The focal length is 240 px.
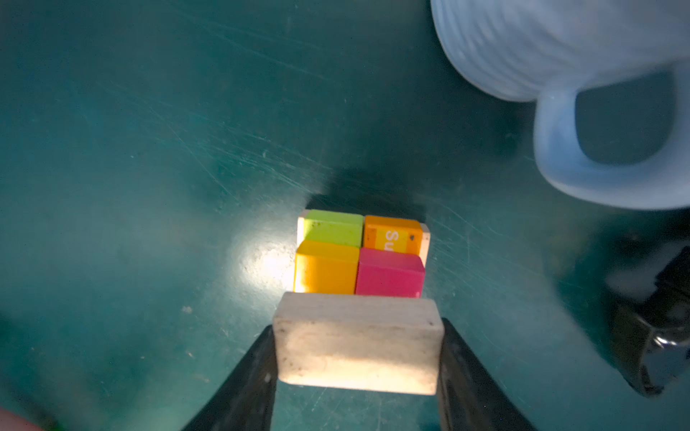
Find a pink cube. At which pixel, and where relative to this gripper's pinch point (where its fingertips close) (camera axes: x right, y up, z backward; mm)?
(388,274), offset (20, 18, -15)

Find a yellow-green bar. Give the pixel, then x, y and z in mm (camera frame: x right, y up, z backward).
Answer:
(332,227), at (-7, -14, -121)

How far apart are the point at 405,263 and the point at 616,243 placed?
13.0 centimetres

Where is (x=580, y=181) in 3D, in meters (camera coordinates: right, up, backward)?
(0.088, 0.005, -0.092)

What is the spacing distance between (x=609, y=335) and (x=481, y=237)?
10.5cm

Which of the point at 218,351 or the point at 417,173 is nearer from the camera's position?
the point at 417,173

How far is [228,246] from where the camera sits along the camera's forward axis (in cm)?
16.2

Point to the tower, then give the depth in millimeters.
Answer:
(360, 253), 116 millimeters

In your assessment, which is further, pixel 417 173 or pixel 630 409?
pixel 630 409

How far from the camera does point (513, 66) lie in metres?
0.095

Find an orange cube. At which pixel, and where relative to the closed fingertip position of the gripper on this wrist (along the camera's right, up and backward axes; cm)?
(324,267), offset (-0.9, 2.1, -1.7)

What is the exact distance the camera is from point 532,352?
0.529 feet

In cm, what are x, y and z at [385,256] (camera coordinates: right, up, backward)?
(1.8, -2.6, -11.6)

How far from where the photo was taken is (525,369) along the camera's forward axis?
0.165 metres

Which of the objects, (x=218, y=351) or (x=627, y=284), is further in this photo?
(x=218, y=351)

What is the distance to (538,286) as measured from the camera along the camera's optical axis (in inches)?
5.88

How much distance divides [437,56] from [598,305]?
0.171 m

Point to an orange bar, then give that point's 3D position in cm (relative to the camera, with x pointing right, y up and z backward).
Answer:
(392,237), at (2.2, -1.8, -11.9)

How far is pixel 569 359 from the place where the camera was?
0.160 metres

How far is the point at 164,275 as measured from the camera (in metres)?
0.173

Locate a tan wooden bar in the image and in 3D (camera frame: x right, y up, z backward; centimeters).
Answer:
(355,358), at (0.3, -5.4, -8.6)

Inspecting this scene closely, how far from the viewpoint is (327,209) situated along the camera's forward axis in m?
0.149

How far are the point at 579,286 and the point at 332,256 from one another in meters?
0.154
